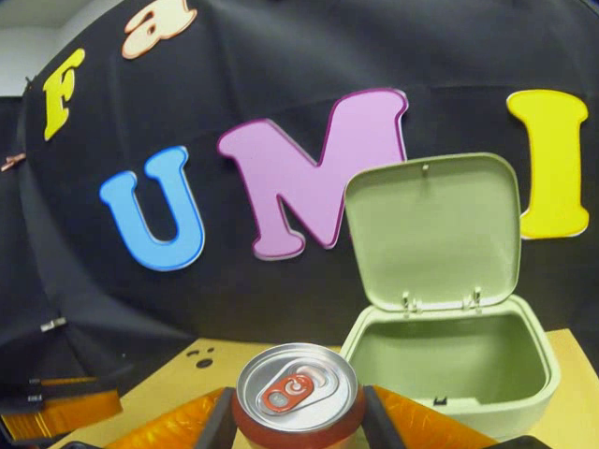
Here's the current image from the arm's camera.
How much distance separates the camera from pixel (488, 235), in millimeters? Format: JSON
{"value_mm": 283}
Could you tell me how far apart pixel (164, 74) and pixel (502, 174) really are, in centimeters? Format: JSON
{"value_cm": 64.4}
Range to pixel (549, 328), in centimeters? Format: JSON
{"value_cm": 46.6}
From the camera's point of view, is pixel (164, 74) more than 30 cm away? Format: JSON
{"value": true}
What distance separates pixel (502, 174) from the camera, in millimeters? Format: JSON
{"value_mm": 254}
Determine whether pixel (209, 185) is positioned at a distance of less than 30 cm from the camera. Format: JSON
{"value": false}
